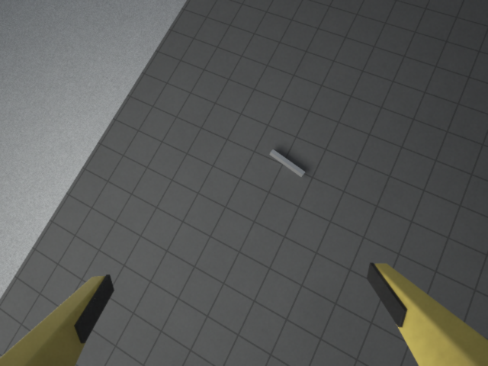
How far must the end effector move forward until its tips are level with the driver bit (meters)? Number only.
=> 0.192
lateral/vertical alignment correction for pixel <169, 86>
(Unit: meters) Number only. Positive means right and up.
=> -0.082, 0.051
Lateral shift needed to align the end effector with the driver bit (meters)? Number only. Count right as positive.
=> 0.054
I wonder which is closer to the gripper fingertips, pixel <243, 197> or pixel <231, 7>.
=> pixel <243, 197>
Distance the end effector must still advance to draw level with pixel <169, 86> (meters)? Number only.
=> 0.277
